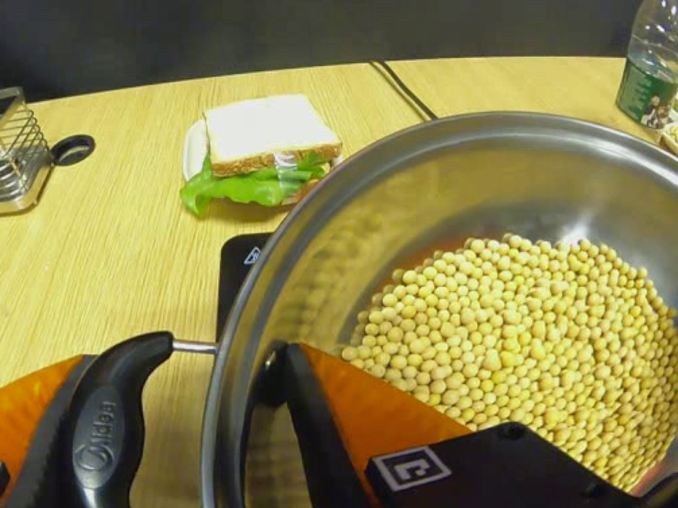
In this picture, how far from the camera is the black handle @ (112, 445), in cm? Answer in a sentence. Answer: The depth is 8.8 cm.
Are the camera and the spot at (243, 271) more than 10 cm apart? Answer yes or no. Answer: yes
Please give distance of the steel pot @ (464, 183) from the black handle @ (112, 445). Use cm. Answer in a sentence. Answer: The distance is about 20.2 cm.
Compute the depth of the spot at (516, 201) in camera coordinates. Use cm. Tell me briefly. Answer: Close to 24.1 cm.
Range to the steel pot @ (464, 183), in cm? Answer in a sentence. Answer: It's 22.3 cm away.
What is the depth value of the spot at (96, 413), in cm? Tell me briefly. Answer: About 9.6 cm.
